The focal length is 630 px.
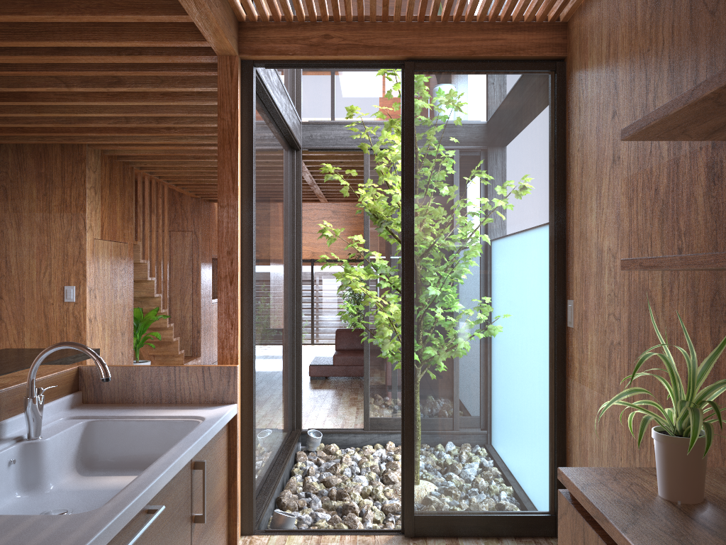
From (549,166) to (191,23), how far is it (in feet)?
5.82

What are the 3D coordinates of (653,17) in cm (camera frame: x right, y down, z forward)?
(92, -85, 206)

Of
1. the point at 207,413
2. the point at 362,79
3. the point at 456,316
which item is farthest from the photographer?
the point at 362,79

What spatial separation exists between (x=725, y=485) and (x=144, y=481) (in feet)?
4.30

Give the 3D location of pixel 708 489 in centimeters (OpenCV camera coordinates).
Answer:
(76, 48, 142)

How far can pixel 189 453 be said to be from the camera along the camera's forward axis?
5.36 ft

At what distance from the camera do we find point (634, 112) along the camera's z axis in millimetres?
2216

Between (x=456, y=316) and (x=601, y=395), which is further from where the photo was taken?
(x=456, y=316)

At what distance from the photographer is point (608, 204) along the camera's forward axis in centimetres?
246

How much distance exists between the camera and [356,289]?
3.59m

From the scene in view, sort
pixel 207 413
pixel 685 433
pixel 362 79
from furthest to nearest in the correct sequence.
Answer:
1. pixel 362 79
2. pixel 207 413
3. pixel 685 433

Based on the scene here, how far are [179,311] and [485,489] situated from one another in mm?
6255

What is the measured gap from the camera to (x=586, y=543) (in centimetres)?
137

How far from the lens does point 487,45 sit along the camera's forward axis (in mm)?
2978

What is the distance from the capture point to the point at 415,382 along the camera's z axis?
3012 mm

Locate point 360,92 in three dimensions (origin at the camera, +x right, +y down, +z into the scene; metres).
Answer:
(-0.10, -1.49, 5.09)

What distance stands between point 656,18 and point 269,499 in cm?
295

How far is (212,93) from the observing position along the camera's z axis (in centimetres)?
377

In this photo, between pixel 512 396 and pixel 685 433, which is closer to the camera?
pixel 685 433

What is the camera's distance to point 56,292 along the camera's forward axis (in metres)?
5.05

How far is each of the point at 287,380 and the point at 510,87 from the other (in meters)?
2.76

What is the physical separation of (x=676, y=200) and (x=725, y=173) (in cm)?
27

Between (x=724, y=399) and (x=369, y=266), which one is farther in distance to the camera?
(x=369, y=266)
